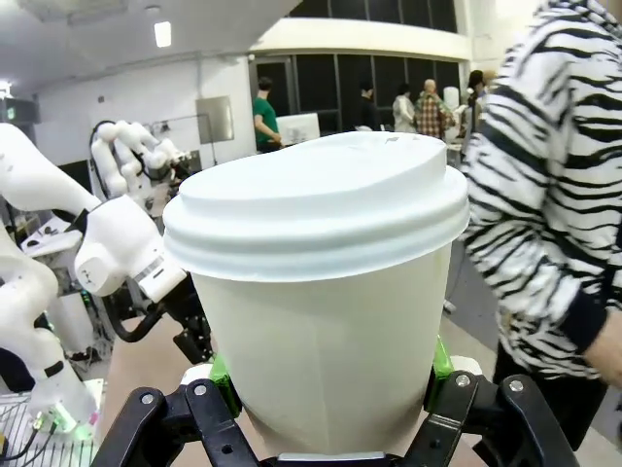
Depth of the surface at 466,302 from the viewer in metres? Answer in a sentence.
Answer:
It's about 2.3 meters away.
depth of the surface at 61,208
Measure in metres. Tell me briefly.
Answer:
Approximately 0.6 meters.
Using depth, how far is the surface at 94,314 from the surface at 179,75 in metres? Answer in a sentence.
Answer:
That's roughly 4.6 meters.
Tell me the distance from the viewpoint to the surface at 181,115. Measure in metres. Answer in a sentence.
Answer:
The surface at 181,115 sits about 5.5 meters away.
